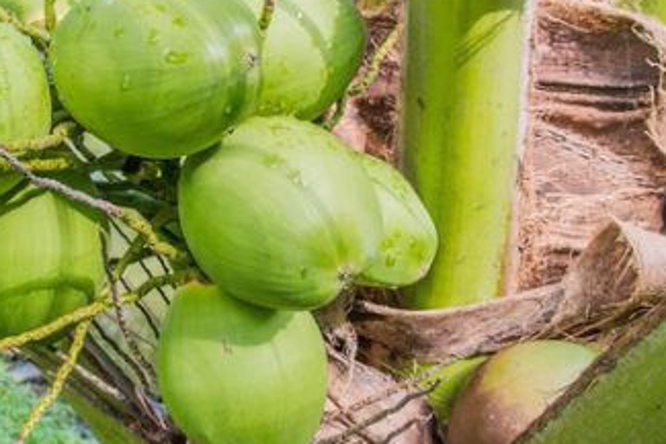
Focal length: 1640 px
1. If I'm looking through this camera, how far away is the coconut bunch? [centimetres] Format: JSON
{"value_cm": 157}
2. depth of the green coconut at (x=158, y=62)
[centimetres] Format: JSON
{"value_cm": 156}
